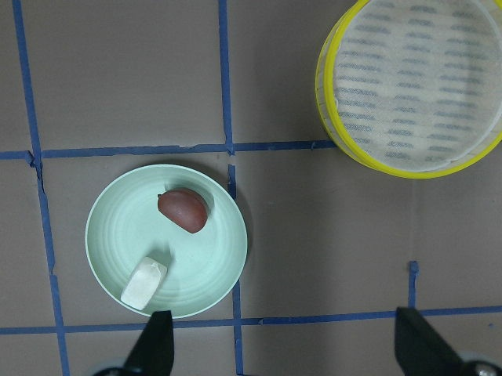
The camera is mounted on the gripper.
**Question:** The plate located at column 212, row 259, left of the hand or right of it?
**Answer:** Left.

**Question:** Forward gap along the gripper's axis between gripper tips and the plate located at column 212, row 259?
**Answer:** 12.4 in.

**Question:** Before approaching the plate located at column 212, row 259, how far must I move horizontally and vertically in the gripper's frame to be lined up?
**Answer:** Left by 2.7 in and down by 2.8 in.

